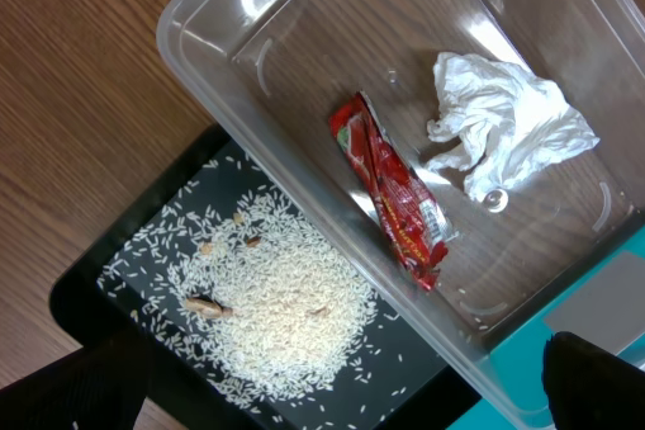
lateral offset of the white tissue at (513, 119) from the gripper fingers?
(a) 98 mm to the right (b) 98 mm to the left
a
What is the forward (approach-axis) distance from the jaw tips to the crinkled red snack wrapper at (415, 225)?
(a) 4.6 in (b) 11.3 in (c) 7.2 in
c
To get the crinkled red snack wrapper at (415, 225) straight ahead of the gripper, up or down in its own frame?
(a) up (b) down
b
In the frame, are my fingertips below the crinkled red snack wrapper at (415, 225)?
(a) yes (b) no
a
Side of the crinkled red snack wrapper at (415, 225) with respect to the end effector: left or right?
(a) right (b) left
a
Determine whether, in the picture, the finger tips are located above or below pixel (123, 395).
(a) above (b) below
a
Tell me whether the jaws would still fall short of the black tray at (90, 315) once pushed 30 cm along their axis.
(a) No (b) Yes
a
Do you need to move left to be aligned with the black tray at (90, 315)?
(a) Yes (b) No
a
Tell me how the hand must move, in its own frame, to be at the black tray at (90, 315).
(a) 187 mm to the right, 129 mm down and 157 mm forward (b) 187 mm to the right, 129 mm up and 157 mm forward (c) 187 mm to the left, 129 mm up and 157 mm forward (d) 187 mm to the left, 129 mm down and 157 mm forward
d
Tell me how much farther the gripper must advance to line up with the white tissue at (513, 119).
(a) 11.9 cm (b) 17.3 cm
b
